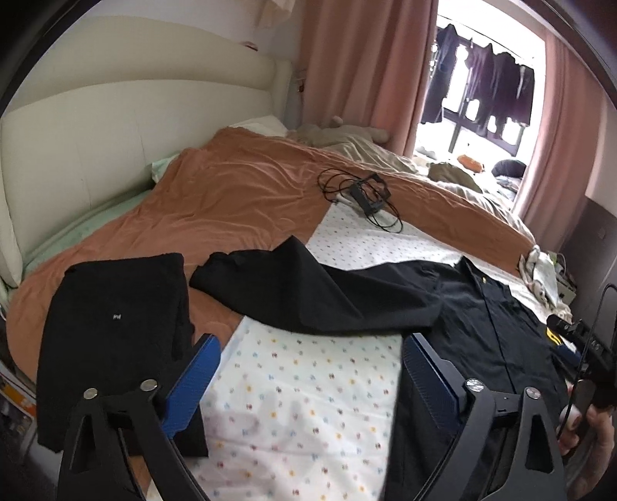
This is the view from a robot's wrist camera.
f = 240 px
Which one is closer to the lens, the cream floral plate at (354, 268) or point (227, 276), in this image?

can't see any cream floral plate

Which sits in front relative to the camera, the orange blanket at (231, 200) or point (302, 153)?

orange blanket at (231, 200)

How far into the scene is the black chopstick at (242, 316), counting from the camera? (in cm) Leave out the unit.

can't see any black chopstick

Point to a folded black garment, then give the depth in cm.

(116, 332), 22.2 centimetres

